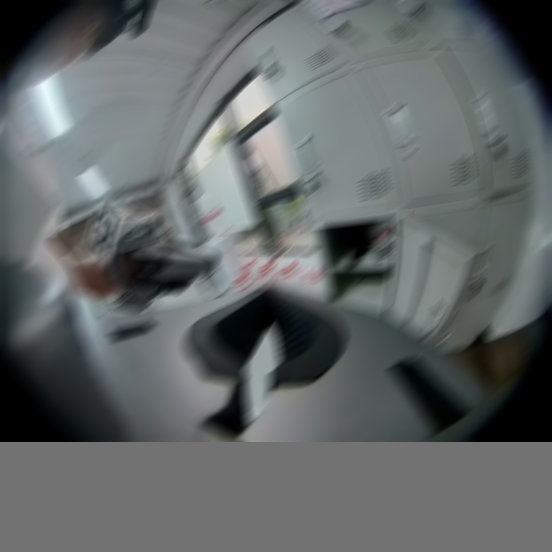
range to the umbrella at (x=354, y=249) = 0.537 meters
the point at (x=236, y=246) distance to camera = 1.388 meters
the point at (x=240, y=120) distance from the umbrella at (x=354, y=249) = 1.830 meters
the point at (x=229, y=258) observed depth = 1.312 meters
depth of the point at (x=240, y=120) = 1.390 meters
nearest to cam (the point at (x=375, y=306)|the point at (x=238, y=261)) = the point at (x=375, y=306)
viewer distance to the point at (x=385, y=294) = 0.476 meters
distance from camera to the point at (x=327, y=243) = 0.523 meters
